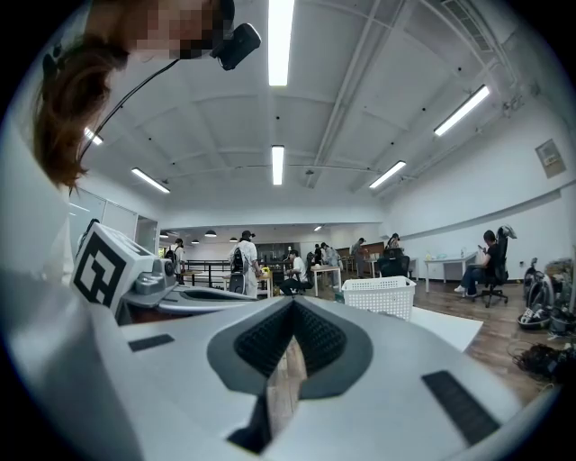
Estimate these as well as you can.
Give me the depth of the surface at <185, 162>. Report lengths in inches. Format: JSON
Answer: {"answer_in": 117.6}
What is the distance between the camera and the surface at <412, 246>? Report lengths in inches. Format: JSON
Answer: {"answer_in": 135.0}
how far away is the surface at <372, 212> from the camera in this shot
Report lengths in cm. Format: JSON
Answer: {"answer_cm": 459.7}
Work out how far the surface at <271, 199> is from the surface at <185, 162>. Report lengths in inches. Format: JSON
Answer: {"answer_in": 108.7}
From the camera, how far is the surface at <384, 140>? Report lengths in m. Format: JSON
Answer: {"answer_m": 2.388}
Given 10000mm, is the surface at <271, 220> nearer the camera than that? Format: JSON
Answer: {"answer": true}
